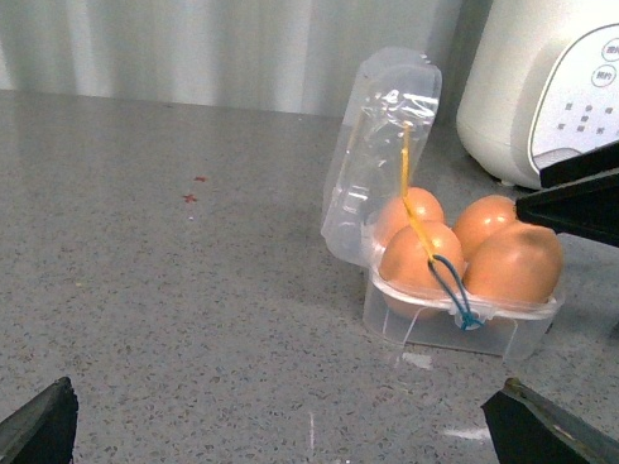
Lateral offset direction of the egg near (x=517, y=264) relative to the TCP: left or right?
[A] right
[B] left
[A]

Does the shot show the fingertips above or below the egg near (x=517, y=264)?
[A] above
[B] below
[B]

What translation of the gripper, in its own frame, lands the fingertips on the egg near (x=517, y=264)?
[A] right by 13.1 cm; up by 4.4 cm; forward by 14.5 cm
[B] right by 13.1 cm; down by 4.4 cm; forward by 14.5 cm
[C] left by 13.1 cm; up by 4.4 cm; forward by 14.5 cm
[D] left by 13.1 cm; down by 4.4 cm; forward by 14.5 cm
[B]

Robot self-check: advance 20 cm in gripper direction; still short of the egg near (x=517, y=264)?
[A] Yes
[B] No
[B]

